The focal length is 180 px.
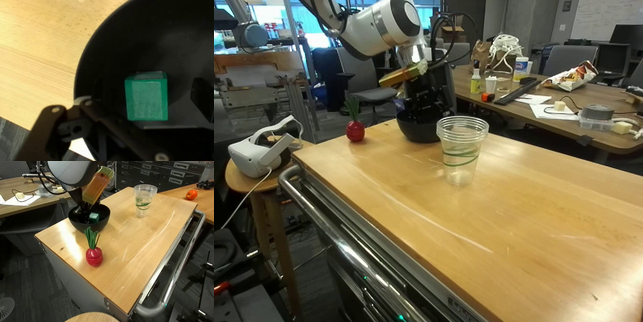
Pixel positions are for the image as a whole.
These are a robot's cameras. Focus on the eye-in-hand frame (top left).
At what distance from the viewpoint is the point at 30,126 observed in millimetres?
286

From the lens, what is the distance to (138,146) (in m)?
0.071

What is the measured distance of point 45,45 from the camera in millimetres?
229

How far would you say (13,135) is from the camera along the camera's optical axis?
1867mm

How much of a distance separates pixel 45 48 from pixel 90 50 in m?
0.119

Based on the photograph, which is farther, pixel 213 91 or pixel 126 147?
pixel 213 91

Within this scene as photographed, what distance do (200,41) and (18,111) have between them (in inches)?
10.69

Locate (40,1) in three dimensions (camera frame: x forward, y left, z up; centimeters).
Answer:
(21.3, 7.7, 9.2)

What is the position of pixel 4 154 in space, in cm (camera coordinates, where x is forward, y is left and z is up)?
(203.1, 110.3, -80.1)

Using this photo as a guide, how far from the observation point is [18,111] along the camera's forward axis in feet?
0.944

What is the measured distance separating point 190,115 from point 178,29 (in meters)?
0.086

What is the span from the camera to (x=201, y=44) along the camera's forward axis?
0.495ft

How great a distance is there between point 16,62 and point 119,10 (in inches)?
7.85

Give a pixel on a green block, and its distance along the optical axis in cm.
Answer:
(146,100), 15.8 cm

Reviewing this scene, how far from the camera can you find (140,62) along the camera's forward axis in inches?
6.96

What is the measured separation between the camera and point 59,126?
103mm

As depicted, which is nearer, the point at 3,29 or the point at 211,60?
the point at 211,60

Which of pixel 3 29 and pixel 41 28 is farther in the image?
pixel 3 29
